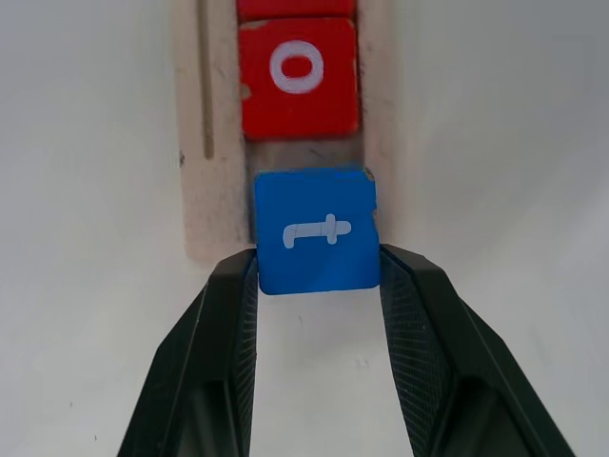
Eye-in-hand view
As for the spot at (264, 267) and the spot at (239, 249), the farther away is the spot at (239, 249).
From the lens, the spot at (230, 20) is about 11cm away.
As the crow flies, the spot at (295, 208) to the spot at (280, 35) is 5cm.
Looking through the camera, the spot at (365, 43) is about 11cm away.
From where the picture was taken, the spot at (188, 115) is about 11cm away.
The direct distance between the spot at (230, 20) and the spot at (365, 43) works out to 4cm.
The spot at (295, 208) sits 10cm from the camera.
